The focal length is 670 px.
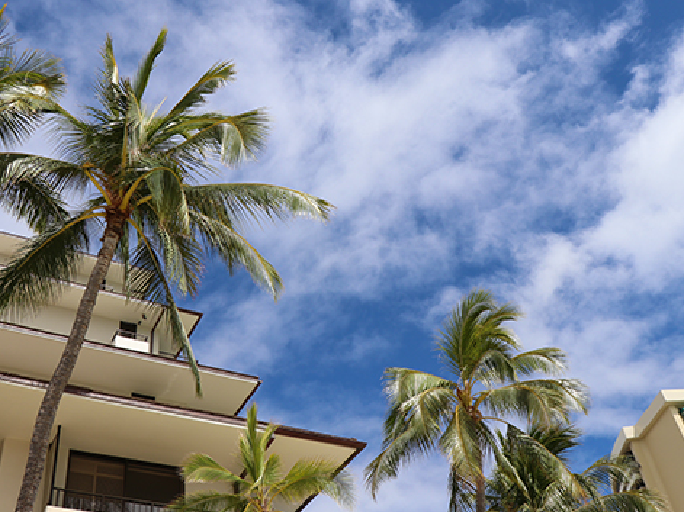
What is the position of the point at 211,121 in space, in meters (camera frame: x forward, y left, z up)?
(13.40, 2.64, 2.72)

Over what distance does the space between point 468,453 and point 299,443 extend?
203 inches

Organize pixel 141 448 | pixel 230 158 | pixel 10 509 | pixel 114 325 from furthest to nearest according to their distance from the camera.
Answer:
pixel 114 325, pixel 141 448, pixel 10 509, pixel 230 158

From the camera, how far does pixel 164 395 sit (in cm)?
2136

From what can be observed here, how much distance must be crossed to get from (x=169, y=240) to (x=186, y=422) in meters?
6.41

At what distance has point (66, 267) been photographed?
43.6 ft

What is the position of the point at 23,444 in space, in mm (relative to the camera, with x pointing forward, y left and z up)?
(16296, 7817, -4637)

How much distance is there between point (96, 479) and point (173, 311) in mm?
6403

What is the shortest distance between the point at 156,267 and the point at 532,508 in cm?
1295

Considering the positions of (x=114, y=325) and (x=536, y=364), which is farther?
(x=114, y=325)

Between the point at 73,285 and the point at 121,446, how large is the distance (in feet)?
22.9

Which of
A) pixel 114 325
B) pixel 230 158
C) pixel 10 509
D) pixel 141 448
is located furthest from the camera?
pixel 114 325

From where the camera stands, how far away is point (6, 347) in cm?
1915

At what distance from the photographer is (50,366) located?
64.9 ft

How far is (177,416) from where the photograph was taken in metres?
16.9

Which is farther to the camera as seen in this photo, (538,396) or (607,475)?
(607,475)

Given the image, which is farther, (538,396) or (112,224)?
(538,396)

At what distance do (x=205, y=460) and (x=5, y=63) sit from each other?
31.2 ft

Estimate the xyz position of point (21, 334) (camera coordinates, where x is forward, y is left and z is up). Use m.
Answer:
(18.88, 9.15, -2.24)

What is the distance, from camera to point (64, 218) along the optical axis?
46.1 feet

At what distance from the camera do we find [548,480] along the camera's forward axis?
66.2ft

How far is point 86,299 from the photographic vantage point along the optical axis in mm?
12128

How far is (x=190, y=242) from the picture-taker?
45.9ft
